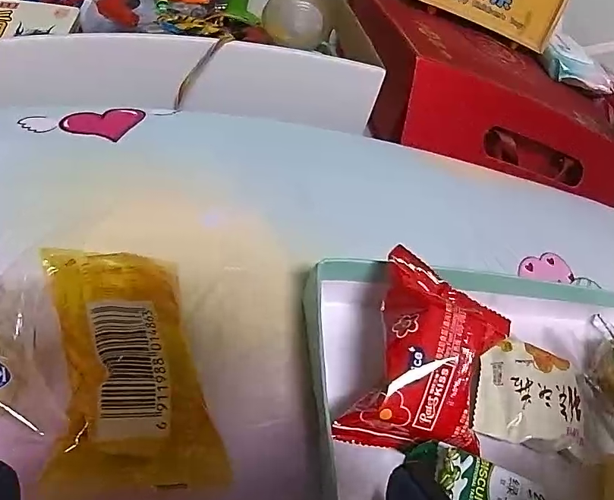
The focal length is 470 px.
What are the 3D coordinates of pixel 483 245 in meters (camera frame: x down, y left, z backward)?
(-0.007, -0.121, -0.304)

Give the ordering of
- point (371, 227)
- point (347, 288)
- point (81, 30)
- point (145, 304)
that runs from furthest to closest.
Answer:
point (81, 30) → point (371, 227) → point (347, 288) → point (145, 304)

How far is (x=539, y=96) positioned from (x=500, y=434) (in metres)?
0.38

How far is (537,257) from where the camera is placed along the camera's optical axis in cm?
31.6

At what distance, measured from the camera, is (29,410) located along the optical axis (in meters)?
0.12

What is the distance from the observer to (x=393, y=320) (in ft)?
0.63

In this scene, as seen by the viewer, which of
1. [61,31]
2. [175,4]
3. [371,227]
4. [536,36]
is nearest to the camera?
[371,227]

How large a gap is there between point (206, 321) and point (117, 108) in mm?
187

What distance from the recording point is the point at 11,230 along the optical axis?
20.9 centimetres

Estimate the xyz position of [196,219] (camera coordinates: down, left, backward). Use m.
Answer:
(-0.017, 0.058, -0.245)

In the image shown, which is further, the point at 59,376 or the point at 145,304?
the point at 145,304

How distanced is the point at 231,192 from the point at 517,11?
0.49 meters

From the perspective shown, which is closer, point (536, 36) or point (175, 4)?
point (175, 4)

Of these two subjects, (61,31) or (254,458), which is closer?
(254,458)

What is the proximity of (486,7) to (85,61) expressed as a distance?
0.47 meters

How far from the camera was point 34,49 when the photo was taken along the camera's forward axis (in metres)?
0.29

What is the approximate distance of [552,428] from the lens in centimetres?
19.9

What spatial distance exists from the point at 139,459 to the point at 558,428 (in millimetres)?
196

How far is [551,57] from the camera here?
1.696 feet

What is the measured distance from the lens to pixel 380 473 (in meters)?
0.18

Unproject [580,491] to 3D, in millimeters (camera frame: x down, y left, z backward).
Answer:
(117, -159, -199)

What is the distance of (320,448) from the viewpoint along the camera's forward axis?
0.17 meters

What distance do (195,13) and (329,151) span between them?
281mm
